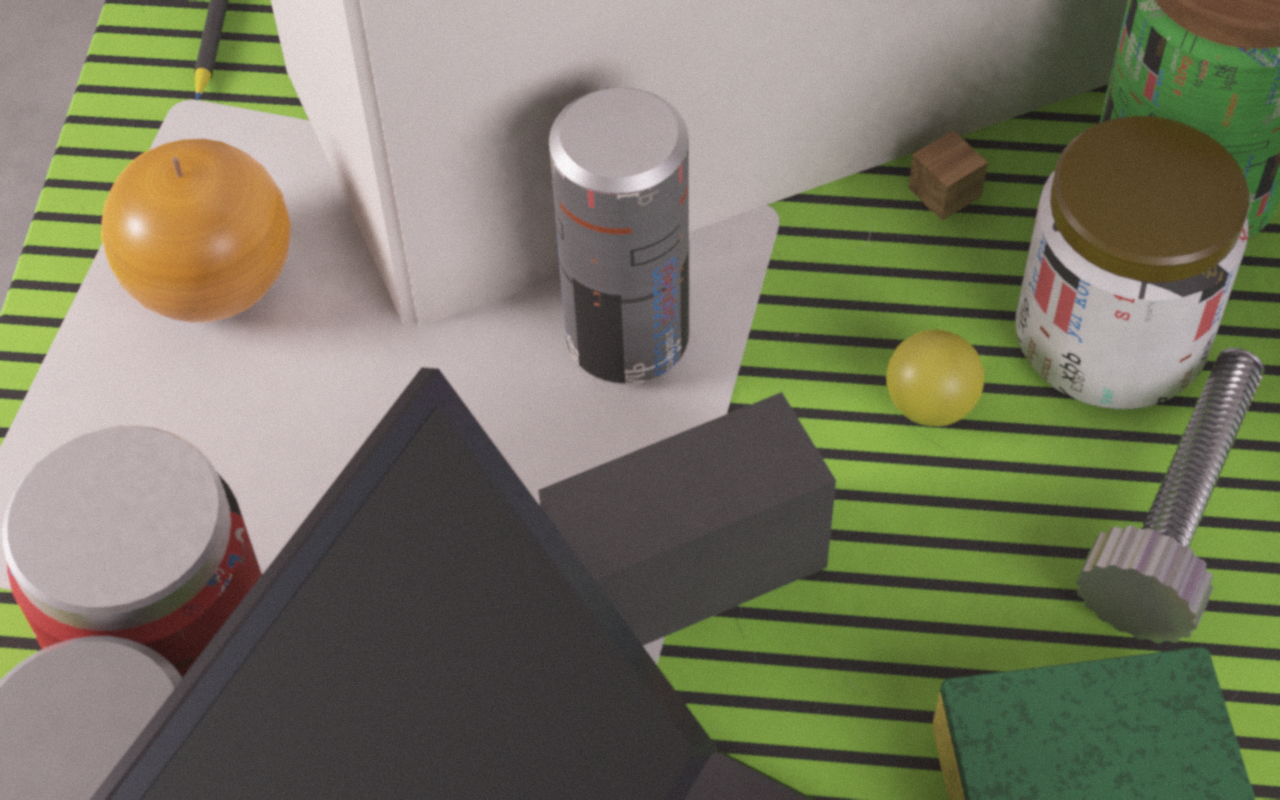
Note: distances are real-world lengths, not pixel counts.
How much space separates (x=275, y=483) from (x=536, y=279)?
14.6 cm

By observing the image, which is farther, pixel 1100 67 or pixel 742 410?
pixel 1100 67

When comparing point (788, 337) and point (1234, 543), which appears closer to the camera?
point (1234, 543)

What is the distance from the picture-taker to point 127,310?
0.94 m

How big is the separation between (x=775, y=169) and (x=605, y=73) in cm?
12.4

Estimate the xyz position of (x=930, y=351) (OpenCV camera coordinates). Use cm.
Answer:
(11.8, -2.0, 86.7)

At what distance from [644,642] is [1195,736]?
210 mm

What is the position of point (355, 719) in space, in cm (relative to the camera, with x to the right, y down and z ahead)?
(-8.9, 10.0, 66.9)

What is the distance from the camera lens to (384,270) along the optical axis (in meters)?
0.93

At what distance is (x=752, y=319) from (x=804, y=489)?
144mm

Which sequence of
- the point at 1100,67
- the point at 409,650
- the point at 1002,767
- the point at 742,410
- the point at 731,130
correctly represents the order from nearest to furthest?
the point at 409,650 < the point at 1002,767 < the point at 742,410 < the point at 731,130 < the point at 1100,67

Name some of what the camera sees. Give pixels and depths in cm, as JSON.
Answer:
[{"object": "jar", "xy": [1132, 261], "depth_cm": 81.6}, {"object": "block", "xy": [701, 518], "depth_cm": 79.3}]

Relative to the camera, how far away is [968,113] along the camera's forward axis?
97.1 centimetres

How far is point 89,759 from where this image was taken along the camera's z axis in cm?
69.6

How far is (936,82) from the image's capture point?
0.94 metres

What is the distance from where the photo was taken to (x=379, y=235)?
90.0 centimetres

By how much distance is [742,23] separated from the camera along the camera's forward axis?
0.86 meters

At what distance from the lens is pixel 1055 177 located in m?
0.84
